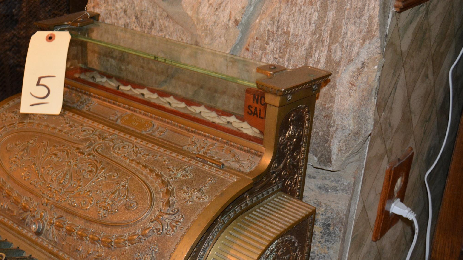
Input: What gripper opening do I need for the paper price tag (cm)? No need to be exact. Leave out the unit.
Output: 6
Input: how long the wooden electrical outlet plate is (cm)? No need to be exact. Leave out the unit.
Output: 15
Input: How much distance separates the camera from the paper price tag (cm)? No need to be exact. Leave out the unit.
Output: 118
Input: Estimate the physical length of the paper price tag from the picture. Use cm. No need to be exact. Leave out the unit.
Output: 12
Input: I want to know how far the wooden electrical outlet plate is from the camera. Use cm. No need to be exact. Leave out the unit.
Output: 127
